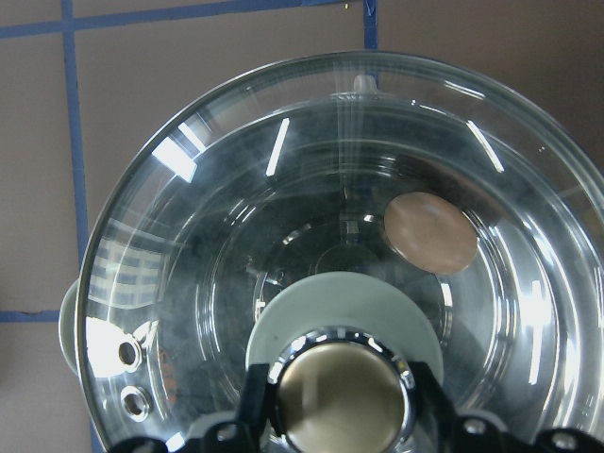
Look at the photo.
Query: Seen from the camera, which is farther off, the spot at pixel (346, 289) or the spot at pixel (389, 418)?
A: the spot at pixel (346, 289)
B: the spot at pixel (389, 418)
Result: A: the spot at pixel (346, 289)
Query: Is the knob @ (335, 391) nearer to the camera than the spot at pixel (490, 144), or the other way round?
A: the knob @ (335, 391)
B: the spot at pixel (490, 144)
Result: A: the knob @ (335, 391)
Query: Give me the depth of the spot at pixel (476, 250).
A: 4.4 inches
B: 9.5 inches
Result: B: 9.5 inches
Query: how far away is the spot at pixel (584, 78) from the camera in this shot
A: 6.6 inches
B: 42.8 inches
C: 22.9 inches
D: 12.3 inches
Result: D: 12.3 inches
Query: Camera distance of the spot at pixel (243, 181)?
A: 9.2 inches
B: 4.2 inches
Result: A: 9.2 inches
